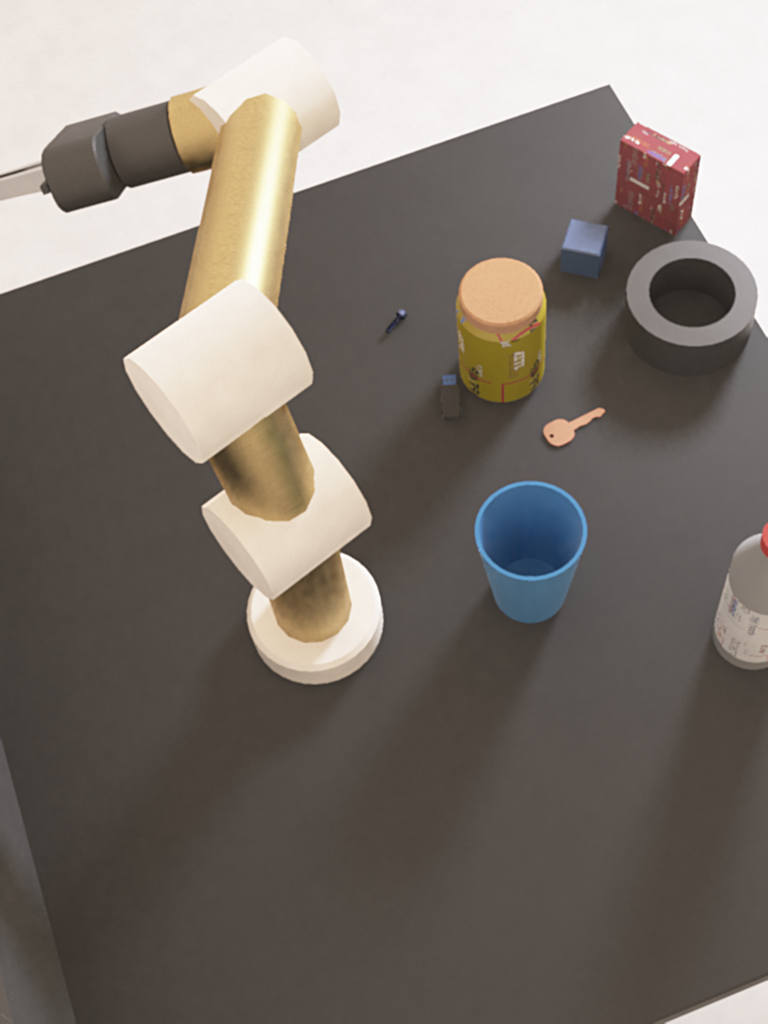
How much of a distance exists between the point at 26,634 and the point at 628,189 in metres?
0.683

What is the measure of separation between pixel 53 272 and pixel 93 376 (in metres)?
1.115

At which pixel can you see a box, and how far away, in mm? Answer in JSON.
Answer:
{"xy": [657, 178], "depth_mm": 1370}

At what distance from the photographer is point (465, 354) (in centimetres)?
130.3

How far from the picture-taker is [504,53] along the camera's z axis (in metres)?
2.593

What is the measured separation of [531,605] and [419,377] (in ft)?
0.890

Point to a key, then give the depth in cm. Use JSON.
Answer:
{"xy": [567, 429], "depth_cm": 132.4}

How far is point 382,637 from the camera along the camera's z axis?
124.6 centimetres

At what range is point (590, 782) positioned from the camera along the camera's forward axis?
3.853ft

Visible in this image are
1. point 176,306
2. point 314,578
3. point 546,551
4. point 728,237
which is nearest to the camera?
point 314,578

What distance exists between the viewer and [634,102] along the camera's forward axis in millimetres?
2518

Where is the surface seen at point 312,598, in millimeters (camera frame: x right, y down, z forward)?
(-54, 66, 1140)

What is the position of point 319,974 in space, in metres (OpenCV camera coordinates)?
(-0.048, 0.345, 1.121)

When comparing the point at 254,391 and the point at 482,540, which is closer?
the point at 254,391

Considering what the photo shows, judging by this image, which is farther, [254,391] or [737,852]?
[737,852]

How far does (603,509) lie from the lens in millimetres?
1287

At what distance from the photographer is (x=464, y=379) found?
1.345 meters

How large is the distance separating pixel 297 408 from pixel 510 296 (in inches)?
9.01

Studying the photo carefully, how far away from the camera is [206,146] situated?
1197 mm
